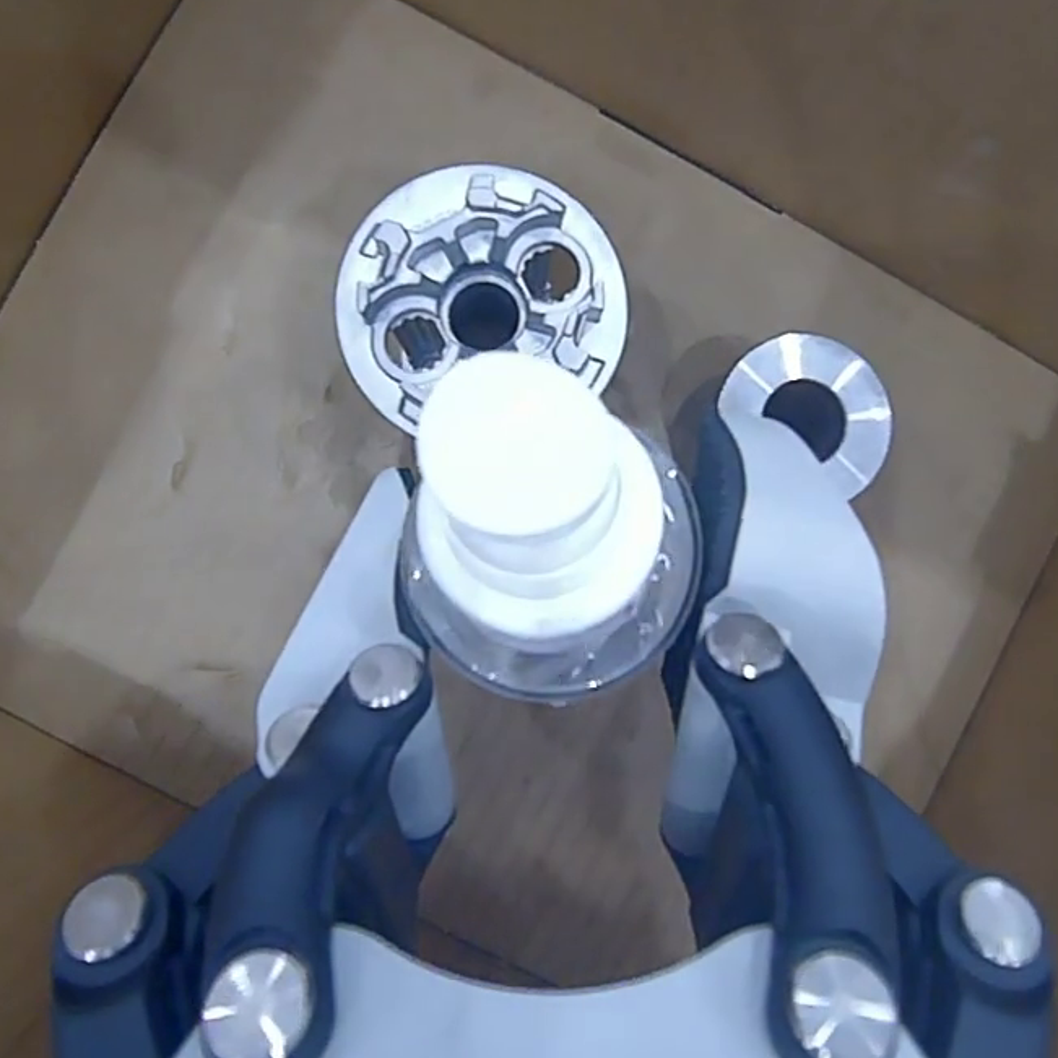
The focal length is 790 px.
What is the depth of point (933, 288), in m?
0.218
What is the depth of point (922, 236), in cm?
19.9
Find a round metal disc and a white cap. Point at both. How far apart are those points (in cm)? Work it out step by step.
Round metal disc: pixel (780, 377), depth ≈ 16.7 cm
White cap: pixel (542, 496), depth ≈ 7.6 cm
Gap in the image plane ≈ 4.9 cm
Depth gap = 16.7 - 7.6 = 9.1 cm
Distance = √(gap in the image plane² + depth gap²) = √(4.9² + 9.1²) = 10.3 cm
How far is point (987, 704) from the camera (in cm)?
22.2
